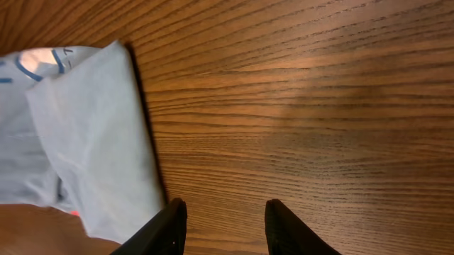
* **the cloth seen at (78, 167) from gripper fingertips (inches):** 10.9
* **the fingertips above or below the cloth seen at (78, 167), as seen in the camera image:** below
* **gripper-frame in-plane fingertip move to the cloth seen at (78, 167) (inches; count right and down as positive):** [-7.5, 3.9]
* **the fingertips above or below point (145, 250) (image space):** above
